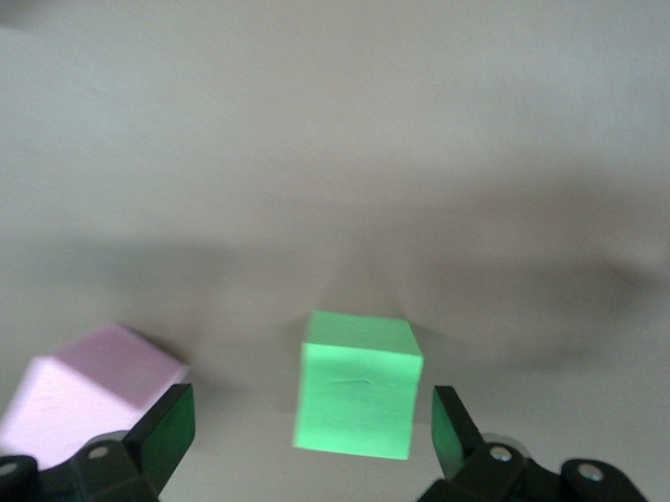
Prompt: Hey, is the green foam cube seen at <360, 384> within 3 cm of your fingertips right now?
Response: nope

